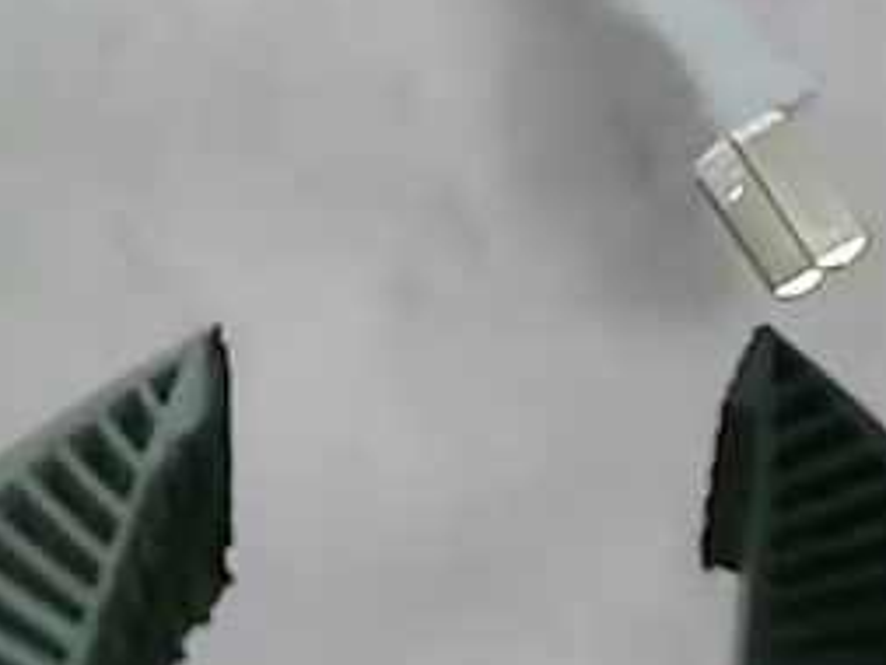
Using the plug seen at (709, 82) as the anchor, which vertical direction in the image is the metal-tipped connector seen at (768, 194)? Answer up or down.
down
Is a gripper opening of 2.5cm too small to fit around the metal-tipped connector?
no
